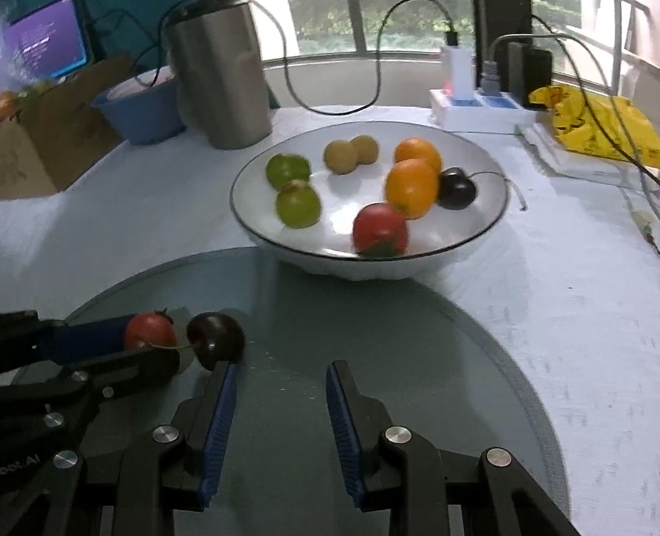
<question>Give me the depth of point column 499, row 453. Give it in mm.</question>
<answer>Point column 499, row 453 lies at roughly 70 mm from the camera.</answer>
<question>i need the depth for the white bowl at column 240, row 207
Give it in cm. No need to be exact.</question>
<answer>In camera coordinates, the white bowl at column 240, row 207 has a depth of 20 cm.</answer>
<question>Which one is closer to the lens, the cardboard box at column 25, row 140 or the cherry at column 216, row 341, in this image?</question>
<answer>Between the cardboard box at column 25, row 140 and the cherry at column 216, row 341, the one more in the foreground is the cherry.</answer>
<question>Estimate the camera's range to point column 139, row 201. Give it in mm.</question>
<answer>The range from the camera to point column 139, row 201 is 281 mm.</answer>
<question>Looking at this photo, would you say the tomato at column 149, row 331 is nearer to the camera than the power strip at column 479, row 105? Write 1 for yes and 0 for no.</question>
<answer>1</answer>
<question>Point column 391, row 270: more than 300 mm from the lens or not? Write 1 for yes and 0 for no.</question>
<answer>0</answer>
